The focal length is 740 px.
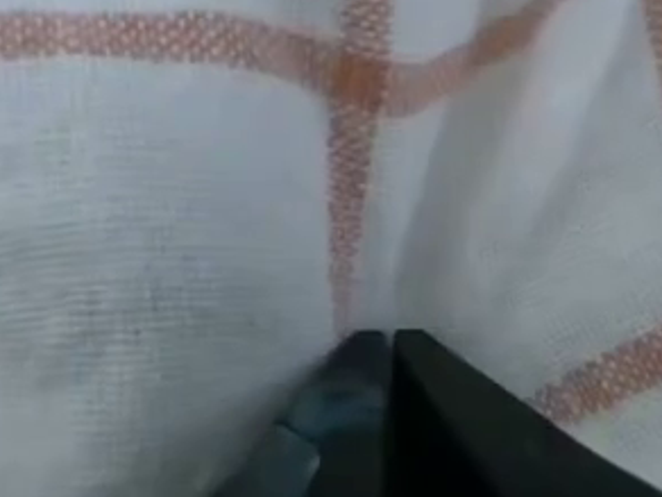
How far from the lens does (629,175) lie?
0.11 m

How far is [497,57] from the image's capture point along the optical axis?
0.355 feet

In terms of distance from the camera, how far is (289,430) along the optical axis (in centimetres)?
7.3

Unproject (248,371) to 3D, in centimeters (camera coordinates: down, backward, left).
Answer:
(1.6, -9.8, 1.1)

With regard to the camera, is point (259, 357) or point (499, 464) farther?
point (259, 357)

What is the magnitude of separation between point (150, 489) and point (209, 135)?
0.05 meters

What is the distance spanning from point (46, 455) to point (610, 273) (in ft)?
0.26

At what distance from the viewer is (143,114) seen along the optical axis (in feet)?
0.31

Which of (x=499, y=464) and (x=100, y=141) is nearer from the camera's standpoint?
(x=499, y=464)

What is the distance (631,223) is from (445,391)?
0.135 ft

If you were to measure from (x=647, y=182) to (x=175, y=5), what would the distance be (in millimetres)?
70

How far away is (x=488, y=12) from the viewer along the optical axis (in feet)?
0.36

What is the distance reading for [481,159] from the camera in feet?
0.35

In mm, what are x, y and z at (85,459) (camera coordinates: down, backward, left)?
(27, -94, 32)

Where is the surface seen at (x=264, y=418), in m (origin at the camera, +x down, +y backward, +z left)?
(0.023, -0.099, 0.009)

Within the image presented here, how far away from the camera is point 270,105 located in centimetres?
10.0

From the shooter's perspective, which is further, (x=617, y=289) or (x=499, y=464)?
(x=617, y=289)

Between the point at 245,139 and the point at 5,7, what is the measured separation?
35 millimetres

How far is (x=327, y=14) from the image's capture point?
10.3 cm

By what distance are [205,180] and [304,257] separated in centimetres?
1.7

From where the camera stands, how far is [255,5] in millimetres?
99
